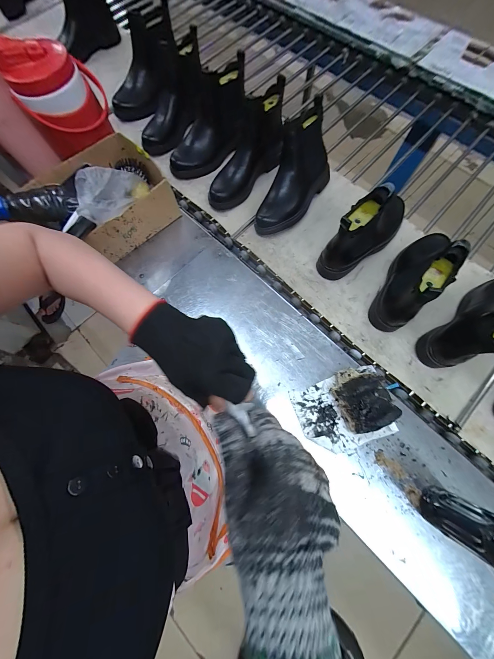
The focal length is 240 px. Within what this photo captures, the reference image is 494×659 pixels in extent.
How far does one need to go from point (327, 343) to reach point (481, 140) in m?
0.759

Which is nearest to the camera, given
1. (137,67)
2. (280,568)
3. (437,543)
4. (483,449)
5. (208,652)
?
(280,568)

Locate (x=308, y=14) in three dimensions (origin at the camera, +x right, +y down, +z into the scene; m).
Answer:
(0.201, -1.038, 0.790)

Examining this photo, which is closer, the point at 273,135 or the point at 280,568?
the point at 280,568

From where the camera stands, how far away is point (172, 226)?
1.947 ft

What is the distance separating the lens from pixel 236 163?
0.588 m

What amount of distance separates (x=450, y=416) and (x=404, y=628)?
1.021 meters

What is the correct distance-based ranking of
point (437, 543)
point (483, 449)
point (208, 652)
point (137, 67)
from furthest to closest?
point (208, 652), point (137, 67), point (483, 449), point (437, 543)

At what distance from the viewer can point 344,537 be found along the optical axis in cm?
101.2

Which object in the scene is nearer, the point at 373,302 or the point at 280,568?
the point at 280,568

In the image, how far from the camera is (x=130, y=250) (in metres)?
0.574

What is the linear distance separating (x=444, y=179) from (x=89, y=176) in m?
0.852

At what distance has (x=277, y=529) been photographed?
0.157 m

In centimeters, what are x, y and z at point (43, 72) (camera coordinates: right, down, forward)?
(-38.0, -48.1, 44.9)

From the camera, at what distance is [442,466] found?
423mm

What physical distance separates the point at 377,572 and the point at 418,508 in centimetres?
89.7

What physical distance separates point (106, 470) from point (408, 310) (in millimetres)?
489

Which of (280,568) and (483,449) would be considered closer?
(280,568)

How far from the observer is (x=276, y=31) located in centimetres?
82.6

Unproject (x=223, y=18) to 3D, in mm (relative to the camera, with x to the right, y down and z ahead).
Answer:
(-89, -1201, 928)

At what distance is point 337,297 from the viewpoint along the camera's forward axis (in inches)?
21.62

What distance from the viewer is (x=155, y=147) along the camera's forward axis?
2.191ft

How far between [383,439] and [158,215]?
0.653 meters
